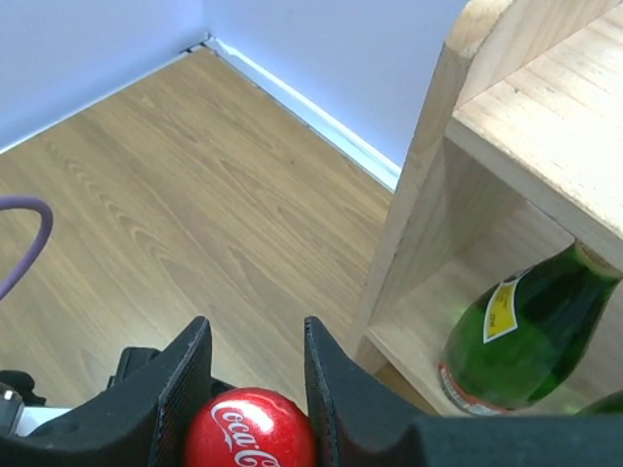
* **depth reading for the point at (245, 71) (millimeters):** 894
* **depth reading for the red cap seen at (249, 458) (millimeters):** 97
* **depth reading for the point at (135, 48) (millimeters):** 876
* **depth reading for the point at (416, 379) (millimeters):** 381
